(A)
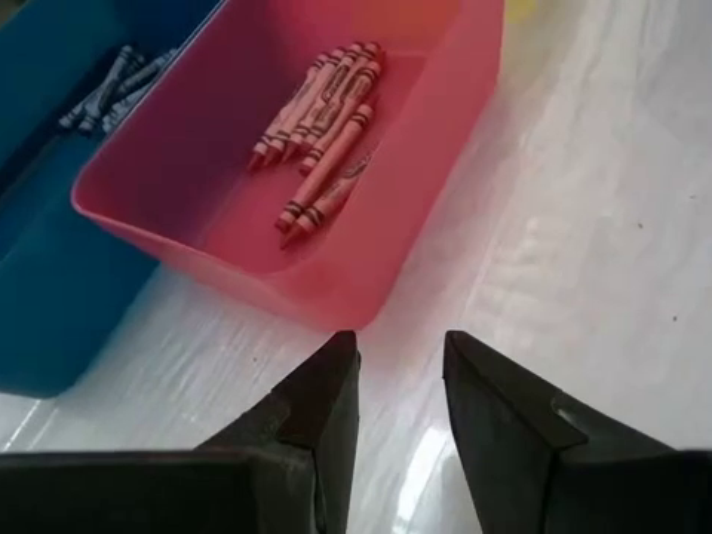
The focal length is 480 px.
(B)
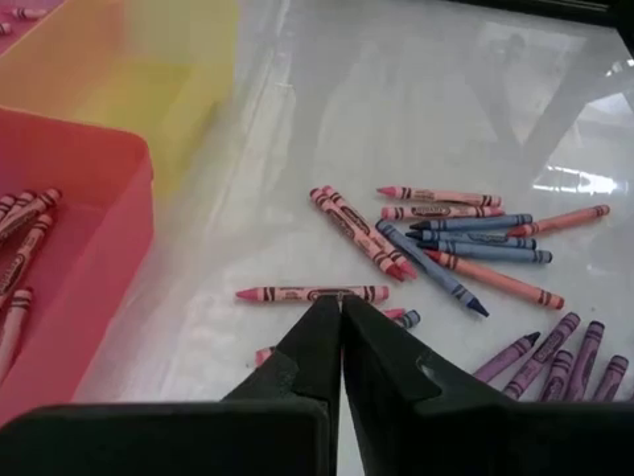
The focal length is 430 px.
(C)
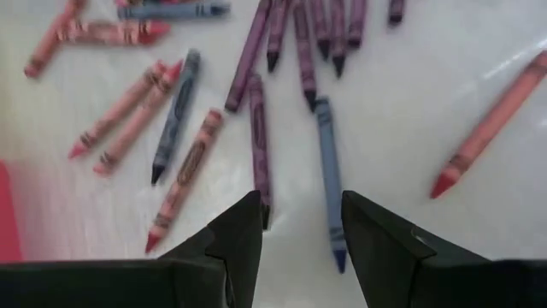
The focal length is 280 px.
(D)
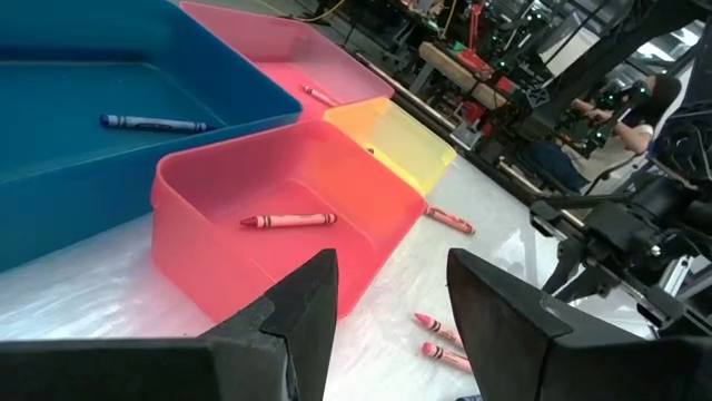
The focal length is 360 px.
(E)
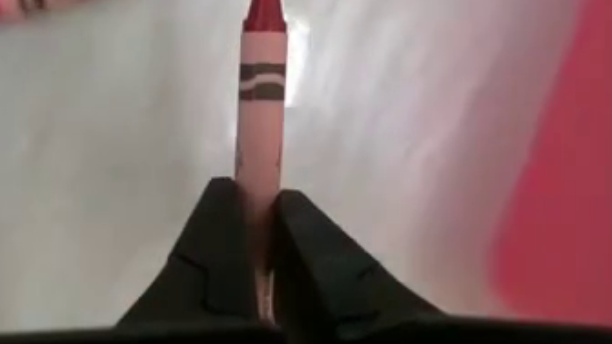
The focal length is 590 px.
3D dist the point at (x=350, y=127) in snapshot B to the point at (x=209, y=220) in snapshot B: 6.3 in
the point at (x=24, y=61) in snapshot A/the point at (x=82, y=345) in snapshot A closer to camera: the point at (x=82, y=345) in snapshot A
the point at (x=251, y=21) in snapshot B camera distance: 19.1 in
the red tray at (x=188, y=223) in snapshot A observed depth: 9.7 in
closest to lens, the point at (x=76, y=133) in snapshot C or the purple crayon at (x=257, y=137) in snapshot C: the purple crayon at (x=257, y=137) in snapshot C
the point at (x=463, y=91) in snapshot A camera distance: 7.9 in
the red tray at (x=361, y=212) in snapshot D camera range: 13.7 in
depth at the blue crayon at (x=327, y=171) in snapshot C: 5.2 in
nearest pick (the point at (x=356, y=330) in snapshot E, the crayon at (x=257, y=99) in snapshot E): the point at (x=356, y=330) in snapshot E
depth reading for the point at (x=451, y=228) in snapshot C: 4.5 in
